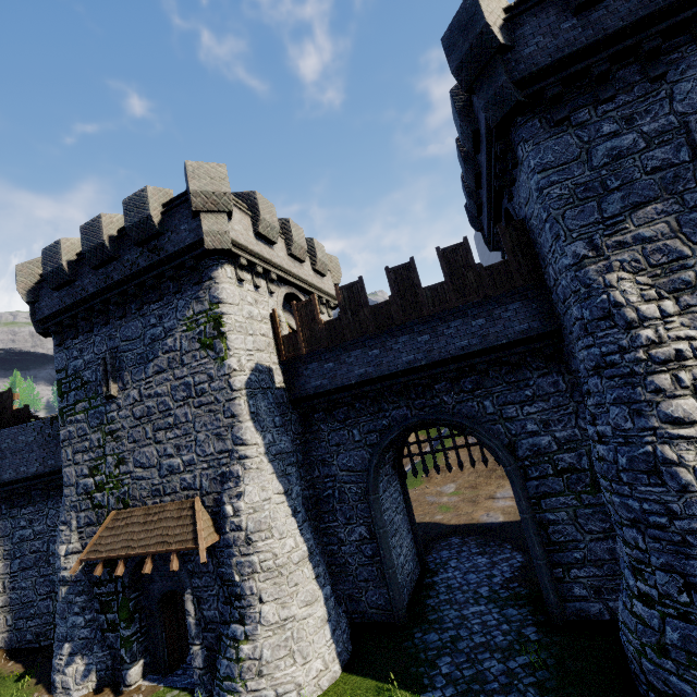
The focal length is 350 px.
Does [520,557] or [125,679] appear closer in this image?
[125,679]

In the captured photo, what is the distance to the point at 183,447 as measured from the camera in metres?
12.3

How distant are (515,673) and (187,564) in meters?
10.2

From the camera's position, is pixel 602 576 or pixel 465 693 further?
pixel 602 576

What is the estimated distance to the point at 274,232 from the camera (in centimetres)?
1507

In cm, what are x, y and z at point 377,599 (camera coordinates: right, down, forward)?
(104, 904, 1255)

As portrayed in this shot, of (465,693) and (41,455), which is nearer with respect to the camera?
(465,693)

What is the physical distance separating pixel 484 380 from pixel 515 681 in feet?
25.8

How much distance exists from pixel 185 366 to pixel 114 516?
248 inches

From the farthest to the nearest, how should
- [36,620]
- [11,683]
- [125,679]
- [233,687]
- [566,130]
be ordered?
[36,620]
[11,683]
[125,679]
[233,687]
[566,130]

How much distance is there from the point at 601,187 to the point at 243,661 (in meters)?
15.5

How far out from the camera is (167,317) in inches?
517

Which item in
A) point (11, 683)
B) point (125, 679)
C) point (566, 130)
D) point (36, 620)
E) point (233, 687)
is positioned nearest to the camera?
point (566, 130)

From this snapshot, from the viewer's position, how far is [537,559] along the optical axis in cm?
1066

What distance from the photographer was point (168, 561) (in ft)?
39.3

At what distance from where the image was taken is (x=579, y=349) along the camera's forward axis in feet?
28.9

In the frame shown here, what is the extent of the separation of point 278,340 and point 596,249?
35.2 ft

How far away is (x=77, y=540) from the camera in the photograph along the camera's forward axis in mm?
13859

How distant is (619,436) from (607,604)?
6191mm

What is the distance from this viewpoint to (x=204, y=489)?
11789mm

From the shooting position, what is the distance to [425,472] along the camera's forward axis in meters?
15.1

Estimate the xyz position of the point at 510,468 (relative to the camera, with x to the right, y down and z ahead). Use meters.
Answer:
(5.16, 3.84, 11.12)

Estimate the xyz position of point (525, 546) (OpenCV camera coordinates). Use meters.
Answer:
(7.93, 8.86, 15.62)
